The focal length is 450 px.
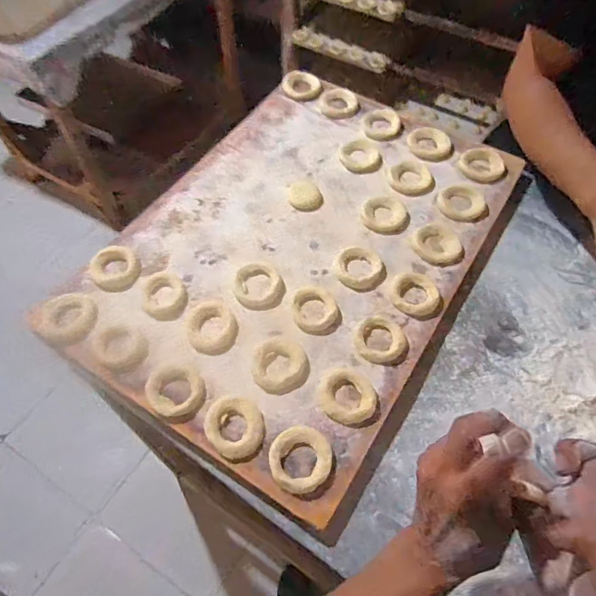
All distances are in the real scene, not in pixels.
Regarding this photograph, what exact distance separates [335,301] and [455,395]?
7.18 inches

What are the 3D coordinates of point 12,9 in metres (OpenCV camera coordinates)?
(-0.787, -0.796, 1.235)

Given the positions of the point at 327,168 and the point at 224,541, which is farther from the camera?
the point at 224,541

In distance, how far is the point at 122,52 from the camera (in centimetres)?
167.3

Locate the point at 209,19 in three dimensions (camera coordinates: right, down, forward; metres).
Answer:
(-0.363, -1.136, 1.830)

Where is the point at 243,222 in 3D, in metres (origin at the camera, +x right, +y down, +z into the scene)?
(-0.078, -0.107, 0.640)

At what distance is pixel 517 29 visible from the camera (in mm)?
1469

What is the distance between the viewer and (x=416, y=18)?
68.63 inches

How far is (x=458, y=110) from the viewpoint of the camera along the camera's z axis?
196.6cm

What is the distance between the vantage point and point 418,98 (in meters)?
1.981

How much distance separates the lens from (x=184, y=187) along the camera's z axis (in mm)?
678

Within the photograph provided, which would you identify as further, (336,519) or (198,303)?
(198,303)

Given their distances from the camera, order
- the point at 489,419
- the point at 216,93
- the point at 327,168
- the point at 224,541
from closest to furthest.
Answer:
the point at 489,419 < the point at 327,168 < the point at 224,541 < the point at 216,93

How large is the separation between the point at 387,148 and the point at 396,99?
133.3 cm

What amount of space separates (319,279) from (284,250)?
67 mm

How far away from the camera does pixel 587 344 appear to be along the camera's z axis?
56.8cm

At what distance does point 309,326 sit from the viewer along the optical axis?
1.794ft

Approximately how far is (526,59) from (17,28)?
1.357 meters

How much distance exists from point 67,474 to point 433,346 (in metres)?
1.402

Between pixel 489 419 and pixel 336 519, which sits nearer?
pixel 489 419

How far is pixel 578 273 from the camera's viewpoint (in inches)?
24.59

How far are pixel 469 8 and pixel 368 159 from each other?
1294 millimetres

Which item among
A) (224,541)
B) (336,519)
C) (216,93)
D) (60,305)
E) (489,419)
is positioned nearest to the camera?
(489,419)
